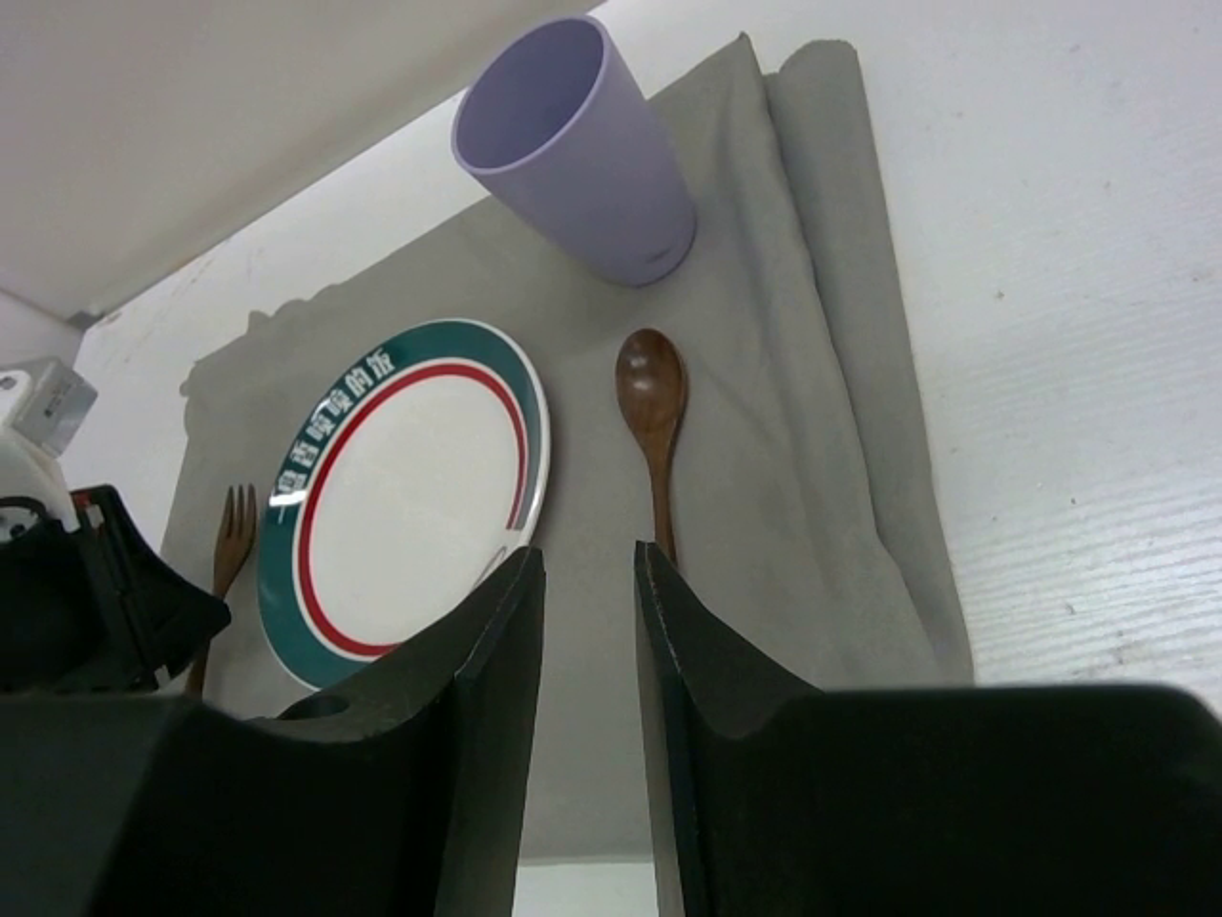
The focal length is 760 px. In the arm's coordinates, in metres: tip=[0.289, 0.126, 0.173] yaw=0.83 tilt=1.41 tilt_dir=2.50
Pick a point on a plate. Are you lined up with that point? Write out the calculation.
Plate: pixel (413, 472)
Where the gripper would land if it went straight down: (825, 695)
Offset right in the picture ~ -0.197 m
Offset up in the picture ~ 0.135 m
Picture right, in the arm's axes = (cos(yaw), sin(yaw)) = (cos(0.83), sin(0.83)) = (0.675, 0.738)
Picture up, in the arm's axes = (-sin(yaw), cos(yaw)) = (-0.738, 0.675)
Move = offset right * picture right + offset up * picture up = -0.197 * (0.675, 0.738) + 0.135 * (-0.738, 0.675) = (-0.233, -0.054) m
Goal = tip + move = (0.289, 0.126) + (-0.233, -0.054) = (0.056, 0.072) m
Distance to move = sqrt((-0.233)**2 + (-0.054)**2) = 0.239 m
Lined up (within 0.02 m)? 0.239 >= 0.02, so no
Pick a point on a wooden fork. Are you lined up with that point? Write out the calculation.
Wooden fork: pixel (239, 524)
Where the gripper would land if it went straight down: (825, 695)
Offset right in the picture ~ -0.343 m
Offset up in the picture ~ 0.139 m
Picture right, in the arm's axes = (cos(yaw), sin(yaw)) = (cos(0.83), sin(0.83)) = (0.675, 0.738)
Picture up, in the arm's axes = (-sin(yaw), cos(yaw)) = (-0.738, 0.675)
Move = offset right * picture right + offset up * picture up = -0.343 * (0.675, 0.738) + 0.139 * (-0.738, 0.675) = (-0.334, -0.159) m
Goal = tip + move = (0.289, 0.126) + (-0.334, -0.159) = (-0.045, -0.033) m
Distance to move = sqrt((-0.334)**2 + (-0.159)**2) = 0.370 m
Lined up (within 0.02 m)? 0.370 >= 0.02, so no
